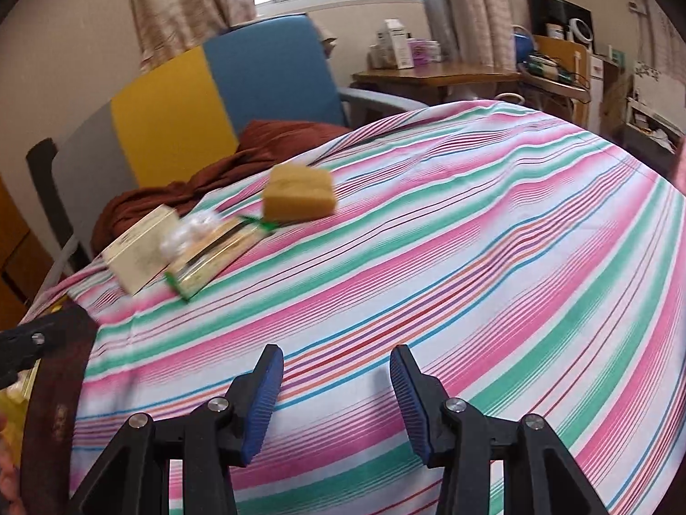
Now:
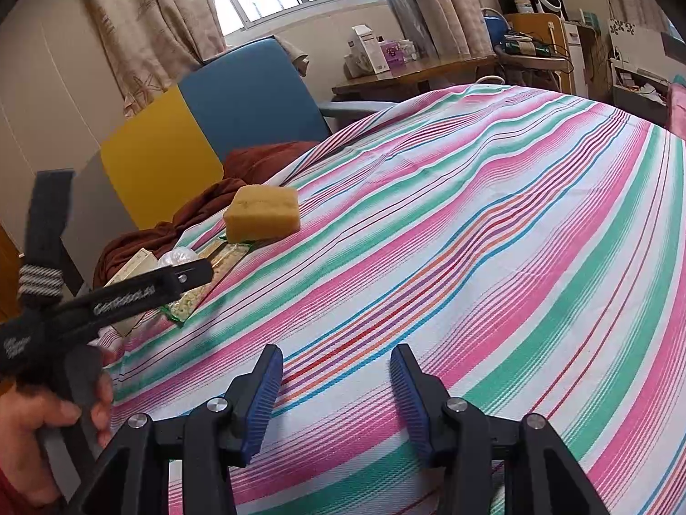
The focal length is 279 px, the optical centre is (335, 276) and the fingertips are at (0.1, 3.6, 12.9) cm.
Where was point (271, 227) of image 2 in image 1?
[308, 209]
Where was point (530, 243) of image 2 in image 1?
[549, 262]
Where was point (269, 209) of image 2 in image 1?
[308, 191]
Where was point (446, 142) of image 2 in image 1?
[477, 155]
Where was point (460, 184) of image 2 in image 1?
[492, 198]
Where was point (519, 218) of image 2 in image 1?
[541, 239]
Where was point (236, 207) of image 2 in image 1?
[275, 186]
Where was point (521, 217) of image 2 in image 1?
[543, 239]
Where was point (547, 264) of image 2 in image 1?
[562, 281]
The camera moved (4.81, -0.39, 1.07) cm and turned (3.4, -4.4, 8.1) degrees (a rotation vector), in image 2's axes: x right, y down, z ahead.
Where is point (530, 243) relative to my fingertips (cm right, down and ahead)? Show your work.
Match in image 1: (549, 262)
Lens distortion: too large to triangulate
Depth ≈ 13.5 cm
Right of the camera ≈ 11.5 cm
Down from the camera ≈ -1.9 cm
From the fingertips = (right, down, depth) - fingertips = (11.5, -1.9, 13.5) - (0.1, 3.6, 12.9) = (11.4, -5.5, 0.6) cm
Between the fingers? no
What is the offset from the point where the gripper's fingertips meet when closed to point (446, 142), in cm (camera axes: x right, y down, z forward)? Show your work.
Match in image 1: (477, 155)
Lens distortion: too large to triangulate
Depth ≈ 26.9 cm
Right of the camera ≈ 12.4 cm
Down from the camera ≈ -15.0 cm
From the fingertips = (right, down, depth) - fingertips = (12.4, -15.0, 26.9) - (0.1, 3.6, 12.9) = (12.3, -18.6, 14.0) cm
Between the fingers? no
